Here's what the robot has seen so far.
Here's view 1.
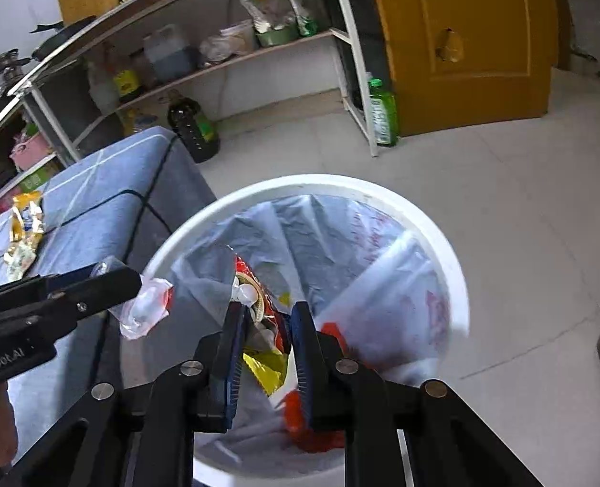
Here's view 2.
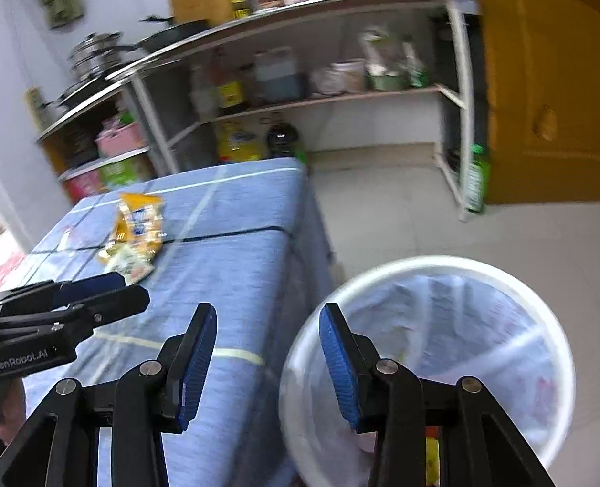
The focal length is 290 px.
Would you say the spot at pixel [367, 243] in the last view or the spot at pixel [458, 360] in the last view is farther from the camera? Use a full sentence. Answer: Between the spot at pixel [367, 243] in the last view and the spot at pixel [458, 360] in the last view, the one lying at greater depth is the spot at pixel [367, 243] in the last view.
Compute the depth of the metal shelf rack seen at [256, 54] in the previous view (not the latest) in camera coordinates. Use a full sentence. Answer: From where the picture was taken, the metal shelf rack seen at [256, 54] in the previous view (not the latest) is about 87.7 cm away.
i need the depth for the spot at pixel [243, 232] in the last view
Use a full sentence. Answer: The estimated depth of the spot at pixel [243, 232] in the last view from the camera is 34.4 cm.
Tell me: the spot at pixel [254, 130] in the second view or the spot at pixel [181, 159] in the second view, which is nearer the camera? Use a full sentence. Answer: In the comparison between the spot at pixel [254, 130] in the second view and the spot at pixel [181, 159] in the second view, the closer to the camera is the spot at pixel [181, 159] in the second view.
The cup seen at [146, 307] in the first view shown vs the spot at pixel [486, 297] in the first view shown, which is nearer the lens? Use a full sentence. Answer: Of the cup seen at [146, 307] in the first view shown and the spot at pixel [486, 297] in the first view shown, the camera is closer to the cup seen at [146, 307] in the first view shown.
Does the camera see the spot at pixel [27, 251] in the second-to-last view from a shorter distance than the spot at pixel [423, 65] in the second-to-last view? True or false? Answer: true
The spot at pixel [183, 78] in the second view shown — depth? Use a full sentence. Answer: The camera is separated from the spot at pixel [183, 78] in the second view shown by 103.8 cm.
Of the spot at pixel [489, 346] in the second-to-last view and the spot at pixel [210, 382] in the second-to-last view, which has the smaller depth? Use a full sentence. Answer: Of the two, the spot at pixel [489, 346] in the second-to-last view and the spot at pixel [210, 382] in the second-to-last view, the one nearest the camera is the spot at pixel [210, 382] in the second-to-last view.
